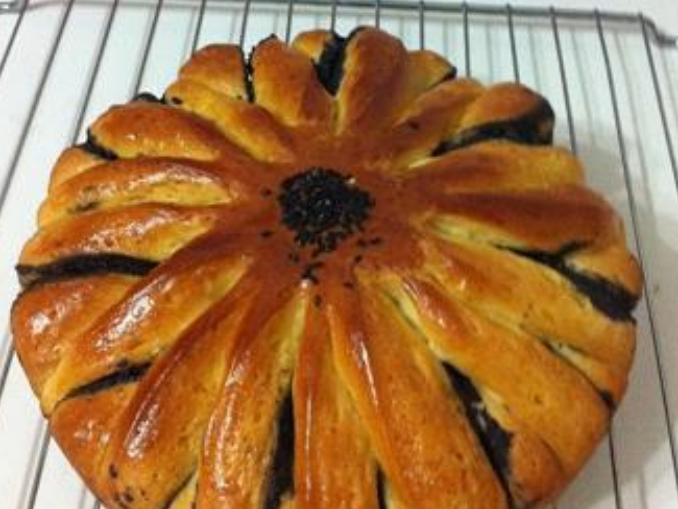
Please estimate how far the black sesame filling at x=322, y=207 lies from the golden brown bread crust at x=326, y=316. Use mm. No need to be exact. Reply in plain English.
The golden brown bread crust at x=326, y=316 lies at a distance from the black sesame filling at x=322, y=207 of about 43 millimetres.
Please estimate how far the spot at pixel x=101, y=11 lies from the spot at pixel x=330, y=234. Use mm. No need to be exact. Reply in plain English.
The spot at pixel x=330, y=234 lies at a distance from the spot at pixel x=101, y=11 of about 267 millimetres.
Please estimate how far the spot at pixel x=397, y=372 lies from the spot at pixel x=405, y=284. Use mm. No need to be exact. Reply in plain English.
The spot at pixel x=405, y=284 lies at a distance from the spot at pixel x=397, y=372 of about 34 millimetres.
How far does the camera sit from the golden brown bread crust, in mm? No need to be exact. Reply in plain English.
In this image, the depth of the golden brown bread crust is roughly 555 millimetres.
